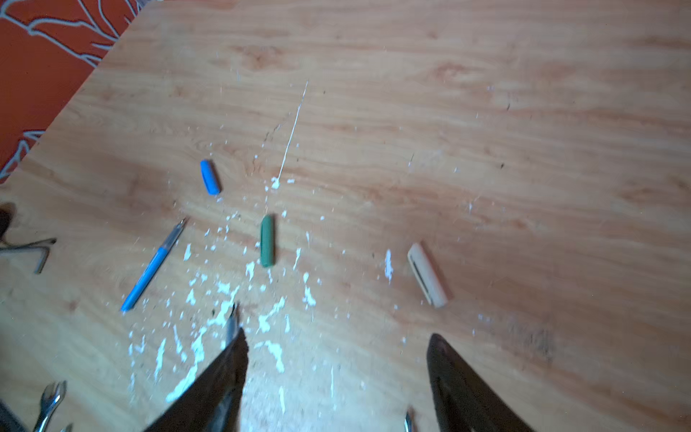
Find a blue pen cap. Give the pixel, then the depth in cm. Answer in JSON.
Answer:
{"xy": [209, 177], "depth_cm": 33.9}

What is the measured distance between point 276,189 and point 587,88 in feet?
1.259

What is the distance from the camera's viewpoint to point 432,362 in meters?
0.089

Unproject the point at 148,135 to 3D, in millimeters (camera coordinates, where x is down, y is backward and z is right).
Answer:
(-120, -420, -328)

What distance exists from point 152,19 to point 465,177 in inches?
30.06

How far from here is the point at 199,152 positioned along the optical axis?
37.7cm

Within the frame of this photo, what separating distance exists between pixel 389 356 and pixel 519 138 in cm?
26.1

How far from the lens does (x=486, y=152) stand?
27.5 cm

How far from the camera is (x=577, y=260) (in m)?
0.219

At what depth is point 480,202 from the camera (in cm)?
25.6

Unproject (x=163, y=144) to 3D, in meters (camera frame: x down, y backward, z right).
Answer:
(-0.100, -0.402, -0.288)

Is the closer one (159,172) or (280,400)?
(280,400)

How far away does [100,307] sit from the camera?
31.4cm

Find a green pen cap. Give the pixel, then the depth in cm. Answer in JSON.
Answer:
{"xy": [267, 241], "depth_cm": 28.3}

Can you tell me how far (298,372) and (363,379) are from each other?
0.208ft

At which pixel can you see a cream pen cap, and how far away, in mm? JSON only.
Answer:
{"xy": [427, 274], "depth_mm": 233}

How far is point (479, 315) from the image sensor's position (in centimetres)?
22.0

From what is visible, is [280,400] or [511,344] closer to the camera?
[511,344]

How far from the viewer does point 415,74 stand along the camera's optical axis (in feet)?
1.113

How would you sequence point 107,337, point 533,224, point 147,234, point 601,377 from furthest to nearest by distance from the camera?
point 147,234
point 107,337
point 533,224
point 601,377
